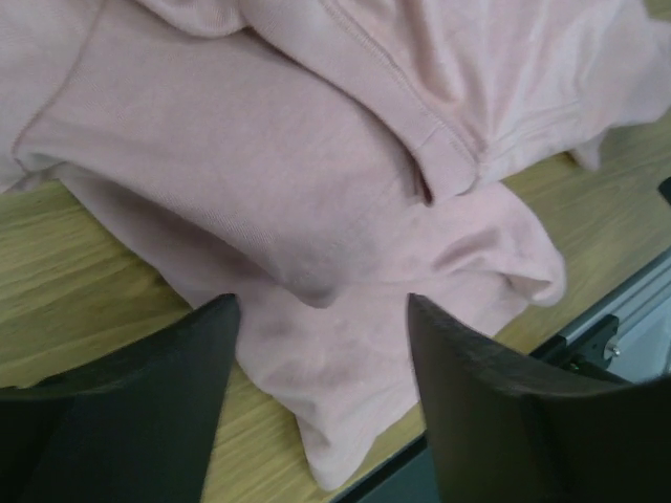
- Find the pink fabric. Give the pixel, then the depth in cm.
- (315, 156), 15.0 cm
